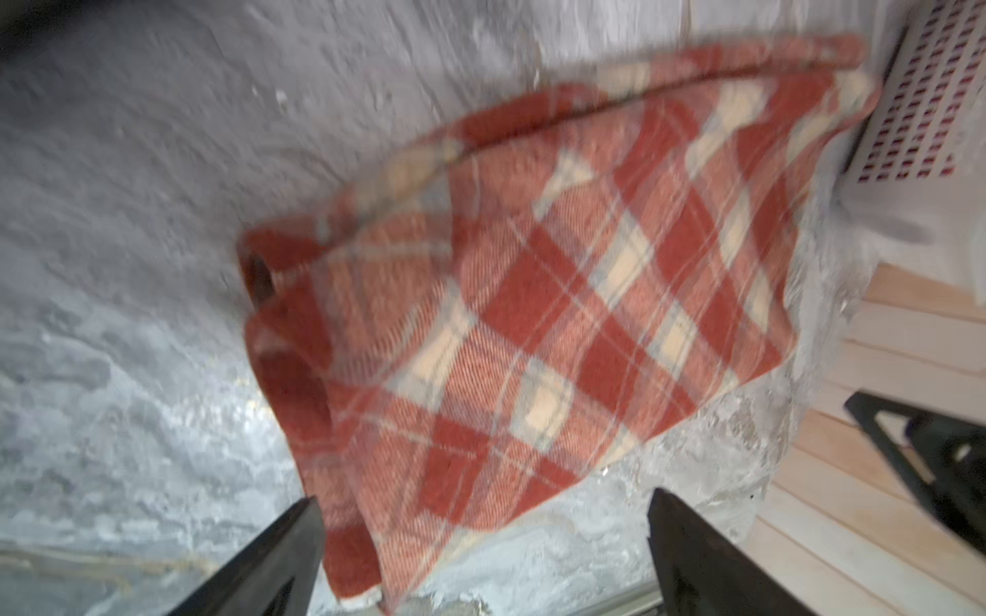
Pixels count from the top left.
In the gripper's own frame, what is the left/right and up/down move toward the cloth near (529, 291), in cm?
2.2 cm to the right / 2.1 cm up.
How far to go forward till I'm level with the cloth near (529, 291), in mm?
93 mm.
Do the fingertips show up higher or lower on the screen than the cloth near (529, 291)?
Lower.
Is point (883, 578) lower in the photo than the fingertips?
Yes.
